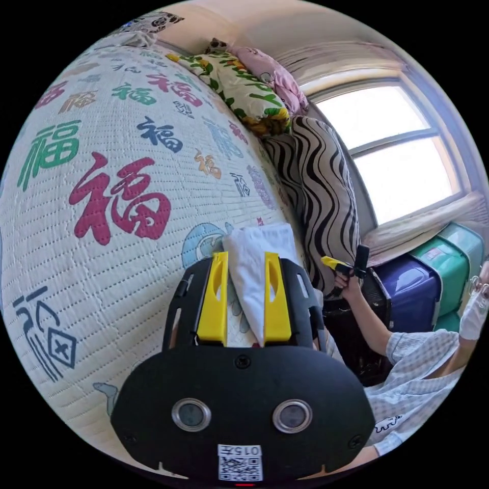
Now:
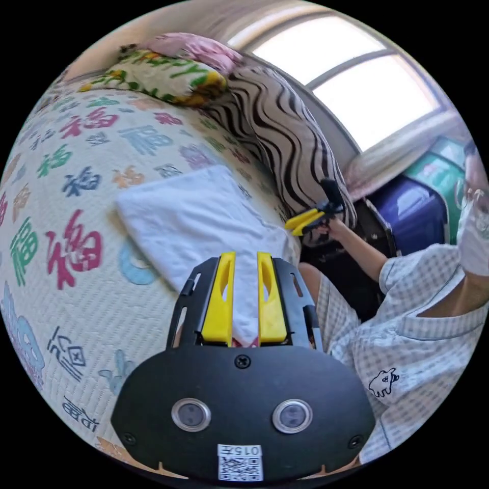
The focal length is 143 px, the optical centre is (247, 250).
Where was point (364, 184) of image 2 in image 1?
[374, 256]
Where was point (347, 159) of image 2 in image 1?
[365, 230]
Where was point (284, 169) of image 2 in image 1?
[319, 224]
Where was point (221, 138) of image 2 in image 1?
[272, 173]
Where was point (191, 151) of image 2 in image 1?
[255, 173]
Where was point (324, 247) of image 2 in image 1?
[332, 303]
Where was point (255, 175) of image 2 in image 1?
[290, 219]
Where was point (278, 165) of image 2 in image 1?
[315, 218]
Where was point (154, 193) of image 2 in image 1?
[229, 195]
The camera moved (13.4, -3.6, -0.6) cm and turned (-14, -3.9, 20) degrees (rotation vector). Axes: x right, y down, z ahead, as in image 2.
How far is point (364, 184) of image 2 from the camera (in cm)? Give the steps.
In image 1: (374, 256)
Lens distortion: too large to triangulate
Depth by eye ≈ 70.1 cm
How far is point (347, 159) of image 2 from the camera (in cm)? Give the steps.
In image 1: (365, 230)
Lens distortion: too large to triangulate
Depth by eye ≈ 77.3 cm
